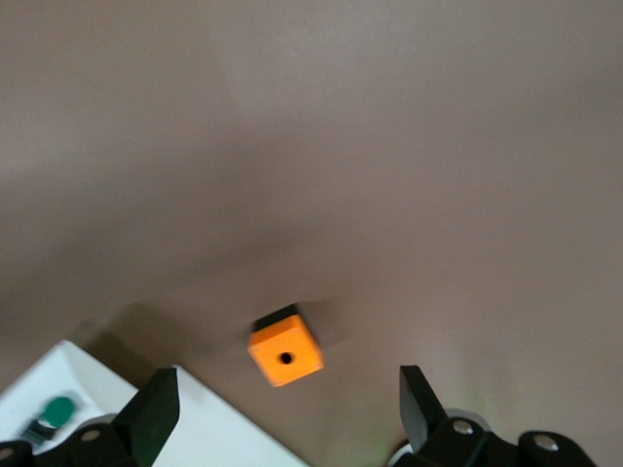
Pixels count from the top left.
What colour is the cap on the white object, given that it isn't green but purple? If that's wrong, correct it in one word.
Green
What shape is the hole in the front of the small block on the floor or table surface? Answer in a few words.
Round
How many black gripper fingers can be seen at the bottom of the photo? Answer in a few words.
Two gripper fingers
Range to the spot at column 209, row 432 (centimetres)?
Maybe 53.3 cm.
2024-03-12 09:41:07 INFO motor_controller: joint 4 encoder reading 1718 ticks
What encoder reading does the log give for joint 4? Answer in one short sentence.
The log gives an encoder reading of 1718 ticks for joint 4.
